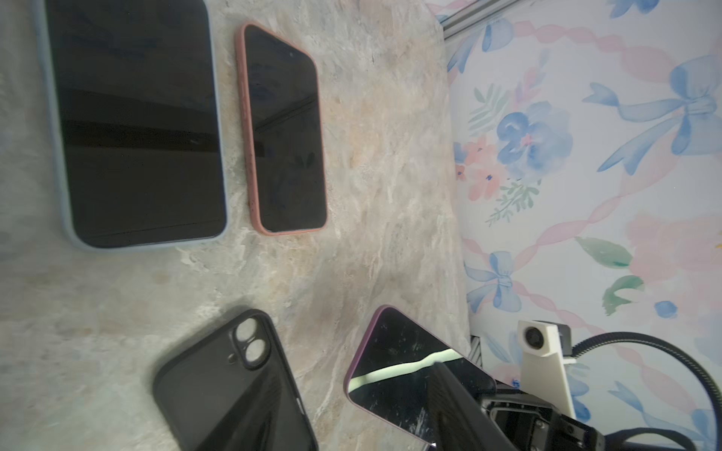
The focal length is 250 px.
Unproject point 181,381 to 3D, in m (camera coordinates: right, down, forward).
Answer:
(-0.105, 0.085, 0.153)

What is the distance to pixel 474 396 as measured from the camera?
224 mm

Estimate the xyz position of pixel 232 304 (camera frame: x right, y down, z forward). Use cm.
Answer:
(-8.7, 4.9, 17.9)

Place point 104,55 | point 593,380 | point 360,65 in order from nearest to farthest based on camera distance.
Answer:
point 104,55
point 360,65
point 593,380

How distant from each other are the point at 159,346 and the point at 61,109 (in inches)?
4.73

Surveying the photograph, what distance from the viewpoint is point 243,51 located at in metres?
0.180

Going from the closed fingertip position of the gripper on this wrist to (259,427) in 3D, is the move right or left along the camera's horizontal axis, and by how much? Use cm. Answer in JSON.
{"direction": "left", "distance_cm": 2.7}

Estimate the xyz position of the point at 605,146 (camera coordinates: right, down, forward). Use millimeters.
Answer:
(474, -149, 473)

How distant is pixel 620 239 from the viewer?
0.478 m

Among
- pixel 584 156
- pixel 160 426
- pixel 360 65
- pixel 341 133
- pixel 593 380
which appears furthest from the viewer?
pixel 593 380

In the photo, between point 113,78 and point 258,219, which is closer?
point 113,78

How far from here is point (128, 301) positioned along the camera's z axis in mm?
136

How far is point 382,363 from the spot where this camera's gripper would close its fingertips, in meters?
0.109

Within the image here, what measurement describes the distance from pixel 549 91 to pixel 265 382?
0.682m

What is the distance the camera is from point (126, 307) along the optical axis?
0.136 m

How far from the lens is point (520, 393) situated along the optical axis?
0.251m

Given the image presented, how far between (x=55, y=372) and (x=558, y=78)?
75.1cm

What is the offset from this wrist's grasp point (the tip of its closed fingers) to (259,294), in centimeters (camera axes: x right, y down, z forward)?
(-7.3, -0.5, 10.1)

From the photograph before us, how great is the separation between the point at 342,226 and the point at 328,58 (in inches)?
6.55

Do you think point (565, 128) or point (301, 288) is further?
point (565, 128)

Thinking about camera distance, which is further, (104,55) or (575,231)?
(575,231)

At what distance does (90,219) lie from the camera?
119 millimetres

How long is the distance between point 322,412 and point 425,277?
0.259 m

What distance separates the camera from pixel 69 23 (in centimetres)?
11.6

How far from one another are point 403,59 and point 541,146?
1.176 ft

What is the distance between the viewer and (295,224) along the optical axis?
212mm

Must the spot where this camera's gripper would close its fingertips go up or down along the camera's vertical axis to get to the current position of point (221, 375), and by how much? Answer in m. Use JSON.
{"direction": "down", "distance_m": 0.041}
